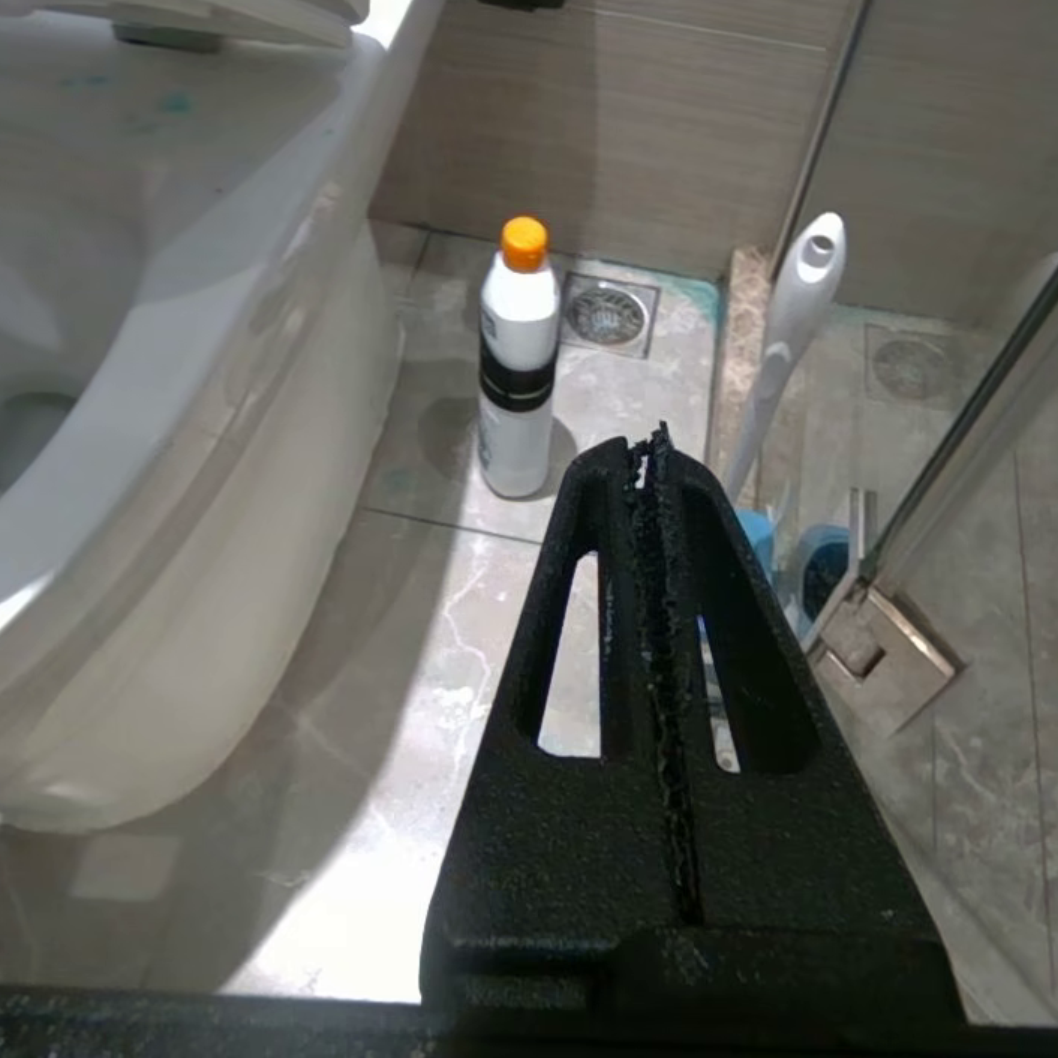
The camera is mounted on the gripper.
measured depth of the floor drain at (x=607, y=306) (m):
0.968
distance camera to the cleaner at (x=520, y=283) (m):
0.671
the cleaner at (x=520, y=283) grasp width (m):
0.056
